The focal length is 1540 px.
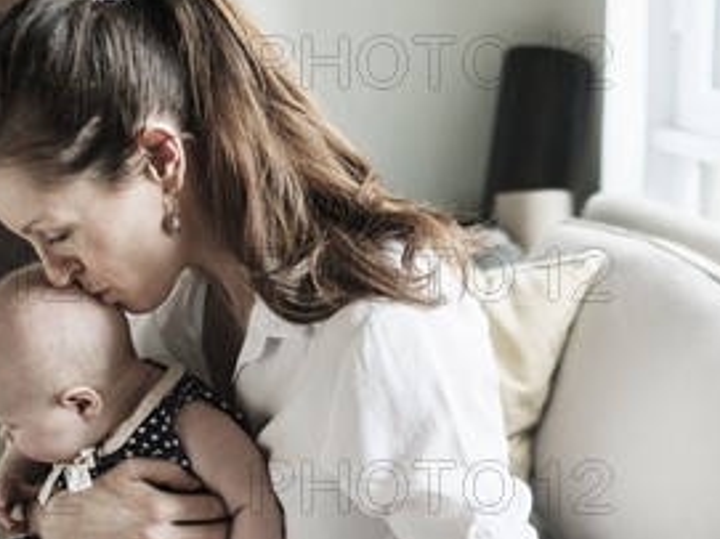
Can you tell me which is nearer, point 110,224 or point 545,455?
point 110,224

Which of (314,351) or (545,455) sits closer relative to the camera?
(314,351)

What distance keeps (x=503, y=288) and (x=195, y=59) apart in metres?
0.72

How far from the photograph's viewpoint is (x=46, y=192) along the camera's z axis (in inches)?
53.7

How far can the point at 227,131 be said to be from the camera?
1.39 metres

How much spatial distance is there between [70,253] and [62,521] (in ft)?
0.82

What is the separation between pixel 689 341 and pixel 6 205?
2.53 ft

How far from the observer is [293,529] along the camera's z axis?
54.9 inches

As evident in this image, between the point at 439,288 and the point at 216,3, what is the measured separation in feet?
1.08

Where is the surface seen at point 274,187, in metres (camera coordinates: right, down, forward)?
(-0.08, -0.07, 1.40)

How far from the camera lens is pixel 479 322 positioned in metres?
1.38

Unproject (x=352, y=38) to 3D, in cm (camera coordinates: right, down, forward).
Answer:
(-1, -44, 295)

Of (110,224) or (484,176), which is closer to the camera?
(110,224)

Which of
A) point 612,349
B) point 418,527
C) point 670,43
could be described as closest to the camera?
point 418,527

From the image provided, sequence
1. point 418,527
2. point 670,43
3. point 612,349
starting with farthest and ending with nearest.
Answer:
point 670,43 → point 612,349 → point 418,527

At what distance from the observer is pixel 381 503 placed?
1.30m

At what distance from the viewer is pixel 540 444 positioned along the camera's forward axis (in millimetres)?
1945

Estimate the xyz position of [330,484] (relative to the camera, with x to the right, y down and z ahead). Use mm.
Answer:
(-26, 189, 1357)

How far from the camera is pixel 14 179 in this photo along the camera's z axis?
1371mm

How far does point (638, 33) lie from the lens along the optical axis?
2819 millimetres

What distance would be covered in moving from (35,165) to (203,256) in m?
0.18

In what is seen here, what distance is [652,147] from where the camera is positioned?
9.38 ft

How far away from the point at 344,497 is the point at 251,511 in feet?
0.31
